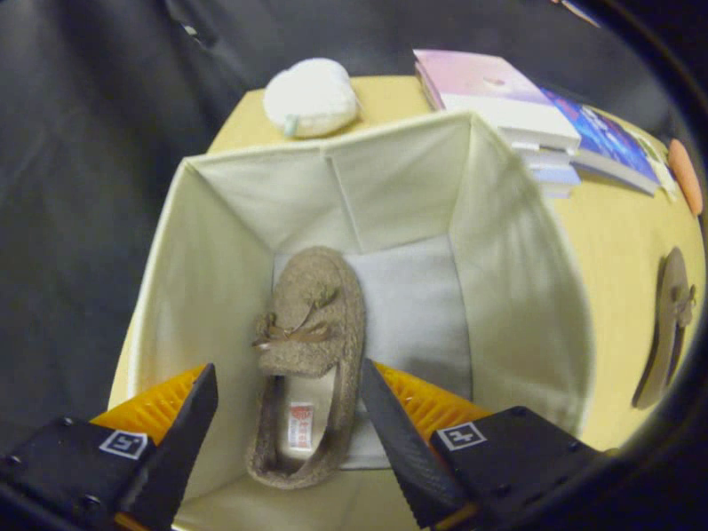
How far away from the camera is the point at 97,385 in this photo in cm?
29.0

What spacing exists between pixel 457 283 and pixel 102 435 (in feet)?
0.93

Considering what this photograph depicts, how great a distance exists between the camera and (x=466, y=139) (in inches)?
6.53

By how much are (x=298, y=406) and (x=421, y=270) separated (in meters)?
0.18

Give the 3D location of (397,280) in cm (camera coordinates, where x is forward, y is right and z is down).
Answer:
(27.9, 4.2, 1.6)

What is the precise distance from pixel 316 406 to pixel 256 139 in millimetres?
460

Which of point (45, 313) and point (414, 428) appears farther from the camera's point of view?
point (45, 313)

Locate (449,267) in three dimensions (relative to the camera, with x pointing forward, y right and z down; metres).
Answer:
(0.276, 0.095, 0.003)

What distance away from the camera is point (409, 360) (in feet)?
0.81

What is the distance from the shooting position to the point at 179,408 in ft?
0.28

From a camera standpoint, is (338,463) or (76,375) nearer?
(338,463)

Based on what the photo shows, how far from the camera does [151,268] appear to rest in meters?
0.13

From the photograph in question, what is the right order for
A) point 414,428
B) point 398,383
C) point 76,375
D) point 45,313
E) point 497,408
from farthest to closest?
point 76,375 > point 45,313 > point 497,408 > point 398,383 > point 414,428

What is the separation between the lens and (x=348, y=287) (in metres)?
0.24

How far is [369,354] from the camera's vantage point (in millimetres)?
254

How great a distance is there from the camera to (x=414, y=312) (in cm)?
26.5

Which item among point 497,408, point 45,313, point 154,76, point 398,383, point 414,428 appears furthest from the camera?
point 154,76

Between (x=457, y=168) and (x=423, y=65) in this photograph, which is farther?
(x=423, y=65)

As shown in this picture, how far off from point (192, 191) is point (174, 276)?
0.07m

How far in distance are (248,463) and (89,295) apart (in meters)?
0.36

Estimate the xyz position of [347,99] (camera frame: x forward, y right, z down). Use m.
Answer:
(0.340, 0.004, -0.258)

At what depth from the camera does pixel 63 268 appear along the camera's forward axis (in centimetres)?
25.3

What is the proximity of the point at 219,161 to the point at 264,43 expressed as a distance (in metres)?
0.62
